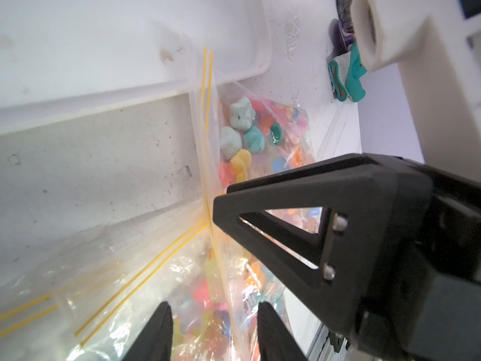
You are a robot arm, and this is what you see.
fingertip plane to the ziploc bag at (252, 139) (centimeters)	12
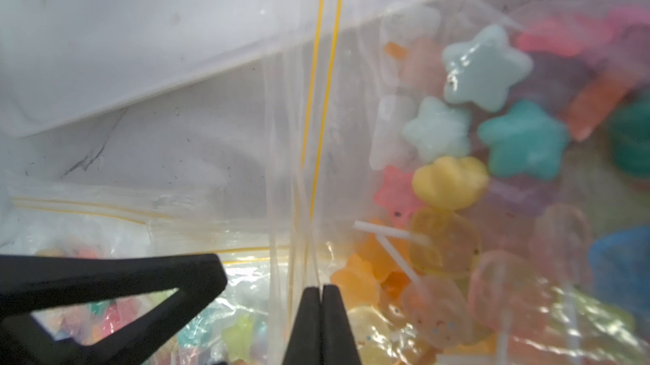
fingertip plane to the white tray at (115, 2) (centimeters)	11
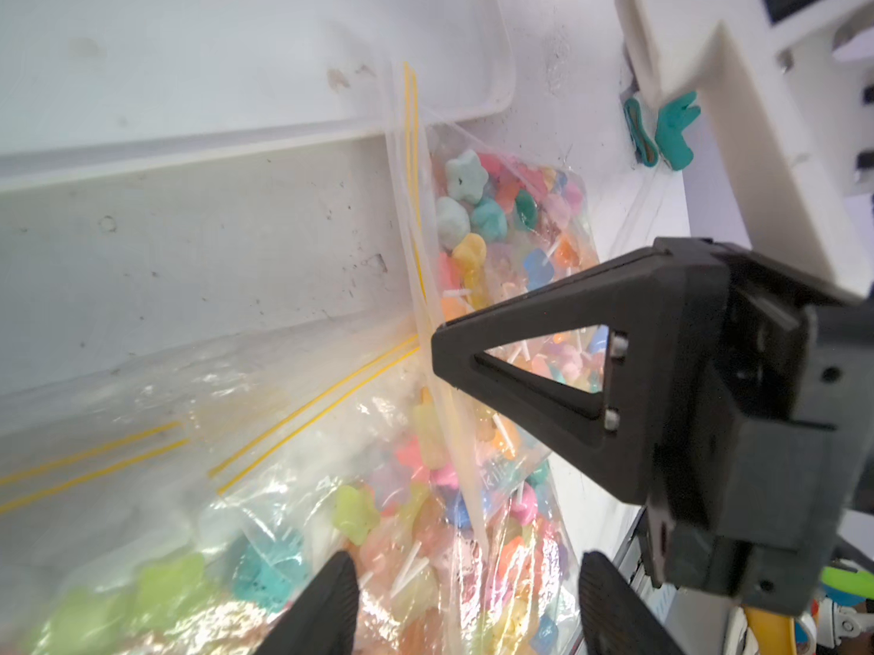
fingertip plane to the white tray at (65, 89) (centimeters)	6
